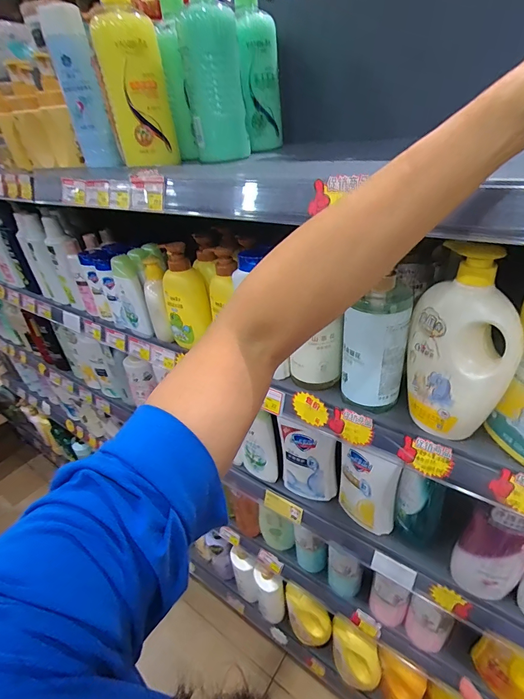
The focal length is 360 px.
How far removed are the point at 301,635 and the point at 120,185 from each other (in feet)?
3.979

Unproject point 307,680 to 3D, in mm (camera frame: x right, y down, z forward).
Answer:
(140, 1022, 1085)

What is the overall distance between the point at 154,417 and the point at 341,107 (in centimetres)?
67.6

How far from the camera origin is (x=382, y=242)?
23.5cm

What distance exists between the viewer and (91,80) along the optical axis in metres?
0.562

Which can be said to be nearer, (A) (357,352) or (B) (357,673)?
(A) (357,352)

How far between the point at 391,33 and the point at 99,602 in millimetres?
800

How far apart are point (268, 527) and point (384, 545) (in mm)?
321

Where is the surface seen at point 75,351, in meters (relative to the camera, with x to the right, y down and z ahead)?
(-0.525, 0.009, 1.041)

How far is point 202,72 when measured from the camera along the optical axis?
0.527 m

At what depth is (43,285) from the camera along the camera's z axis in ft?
3.036

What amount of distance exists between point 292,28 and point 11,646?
802 mm

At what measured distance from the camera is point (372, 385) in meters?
0.473

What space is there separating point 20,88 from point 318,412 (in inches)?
30.38

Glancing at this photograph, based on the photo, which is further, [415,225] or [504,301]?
[504,301]

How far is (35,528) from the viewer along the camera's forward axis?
17.3 cm

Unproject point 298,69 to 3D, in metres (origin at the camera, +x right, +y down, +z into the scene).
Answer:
(0.064, -0.482, 0.635)

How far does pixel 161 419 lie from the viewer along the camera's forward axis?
8.54 inches

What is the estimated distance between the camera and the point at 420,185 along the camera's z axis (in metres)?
0.225

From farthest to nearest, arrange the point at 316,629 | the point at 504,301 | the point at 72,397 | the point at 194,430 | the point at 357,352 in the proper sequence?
the point at 72,397 → the point at 316,629 → the point at 357,352 → the point at 504,301 → the point at 194,430

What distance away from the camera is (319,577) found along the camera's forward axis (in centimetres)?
87.7

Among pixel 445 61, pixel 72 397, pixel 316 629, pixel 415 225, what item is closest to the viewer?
pixel 415 225

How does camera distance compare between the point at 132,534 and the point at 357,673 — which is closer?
the point at 132,534
